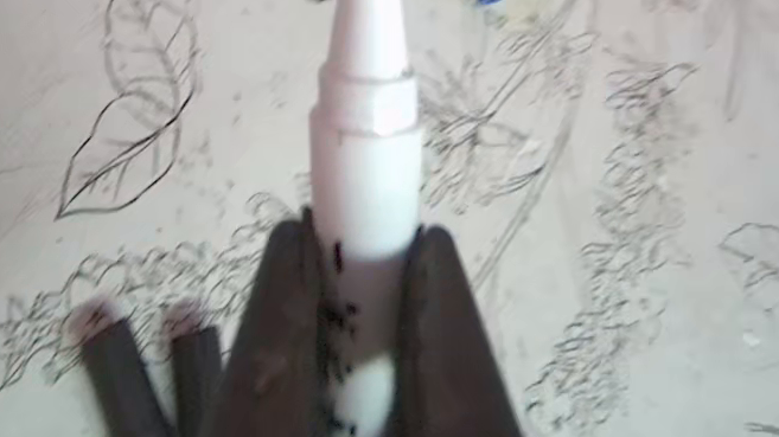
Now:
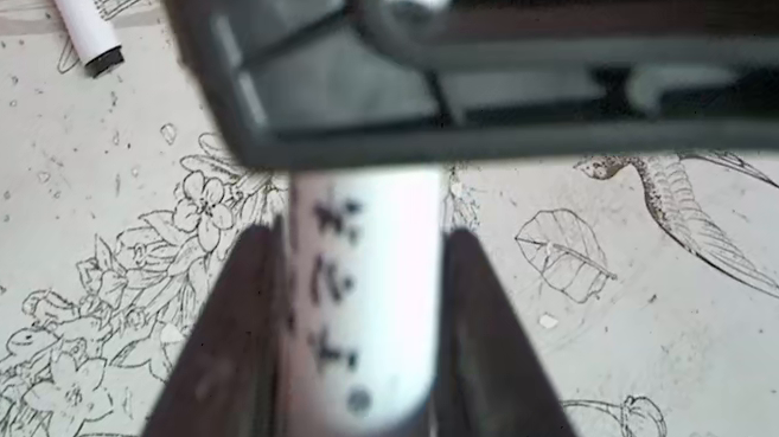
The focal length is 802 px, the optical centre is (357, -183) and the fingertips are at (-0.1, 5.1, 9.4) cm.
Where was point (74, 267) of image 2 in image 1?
[292, 177]
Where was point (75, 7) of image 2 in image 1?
out of view
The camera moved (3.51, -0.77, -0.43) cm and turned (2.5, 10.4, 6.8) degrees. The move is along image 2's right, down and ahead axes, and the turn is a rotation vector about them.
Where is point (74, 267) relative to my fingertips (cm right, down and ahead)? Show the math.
Match in image 1: (292, 177)
Lens distortion: small
Corrected for the turn = (292, 177) rotated by (-2.5, -10.4, -6.8) degrees = (187, 245)
Shift in x = 187 − 74 = 113 px
Pixels from centre = 187 − 357 = -170 px
Depth = (focal length × move right − pixels from centre × move ahead) / shift = (802 × 3.51 − (-170) × (-0.43)) / 113 = (2815.02 − 73.1) / 113 = 2741.92 / 113 = 24.3 cm
Right of the camera ≈ -8.6 cm
Down from the camera ≈ 12.8 cm
Offset = (right, down, depth) − fingertips = (-8.6, 12.8, 24.3) − (-0.1, 5.1, 9.4) = (-8.5, 7.7, 14.9) cm
Between the fingers? no
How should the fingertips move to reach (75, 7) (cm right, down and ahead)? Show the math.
Match in image 1: out of view, so can't triangulate
Depth ≈ 27.8 cm
Right of the camera ≈ -9.8 cm
Down from the camera ≈ 6.2 cm
Offset = (right, down, depth) − fingertips = (-9.8, 6.2, 27.8) − (-0.1, 5.1, 9.4) = (-9.7, 1.1, 18.4) cm
Between the fingers? no
